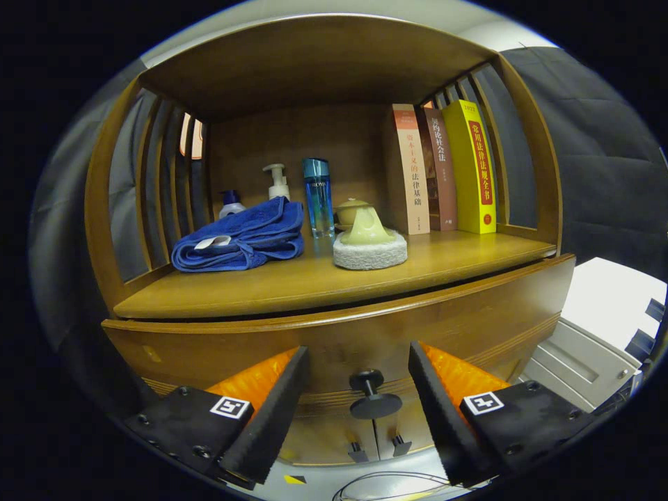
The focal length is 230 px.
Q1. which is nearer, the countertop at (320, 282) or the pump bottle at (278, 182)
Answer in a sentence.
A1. From the camera's viewpoint, the closer of the countertop at (320, 282) and the pump bottle at (278, 182) is the countertop.

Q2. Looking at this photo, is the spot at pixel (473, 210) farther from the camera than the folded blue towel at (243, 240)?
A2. Yes.

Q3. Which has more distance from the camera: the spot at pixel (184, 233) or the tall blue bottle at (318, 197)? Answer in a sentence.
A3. Out of the tall blue bottle at (318, 197) and the spot at pixel (184, 233), the one further from the camera is the tall blue bottle at (318, 197).

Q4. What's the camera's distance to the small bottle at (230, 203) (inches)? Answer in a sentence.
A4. The small bottle at (230, 203) appears at a camera distance of 17.4 in.

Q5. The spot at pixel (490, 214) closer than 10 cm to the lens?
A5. No.

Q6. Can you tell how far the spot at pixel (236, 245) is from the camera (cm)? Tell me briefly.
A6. The depth of the spot at pixel (236, 245) is 24.9 cm.

